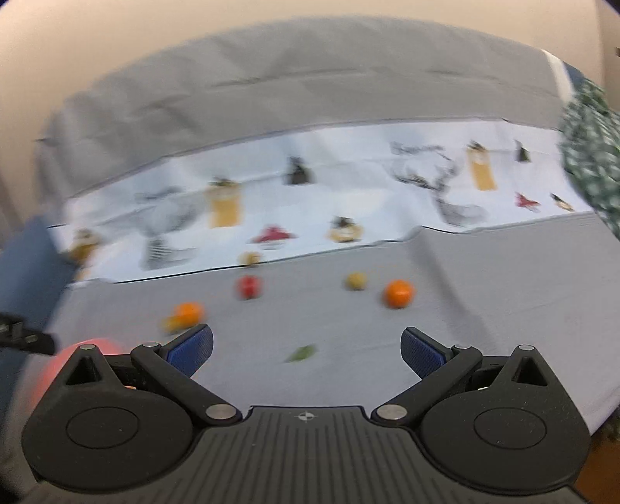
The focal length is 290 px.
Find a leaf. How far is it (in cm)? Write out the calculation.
Position in the image: (302, 353)
Endpoints: (286, 359), (316, 349)
Size in the image = sqrt((316 - 286)^2 + (359 - 349)^2) = 32 px
Actual size ≈ 3.8 cm
Depth = focal length * actual size / size in the image = 290 * 3.8 / 32 = 34.4 cm
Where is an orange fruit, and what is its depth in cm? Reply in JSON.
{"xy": [398, 294], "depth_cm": 37.4}
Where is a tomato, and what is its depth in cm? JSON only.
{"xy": [250, 287], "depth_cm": 42.9}
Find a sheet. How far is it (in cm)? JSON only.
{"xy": [484, 295], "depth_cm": 35.9}
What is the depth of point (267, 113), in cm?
57.1
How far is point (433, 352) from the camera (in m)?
0.096
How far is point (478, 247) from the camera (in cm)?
45.0
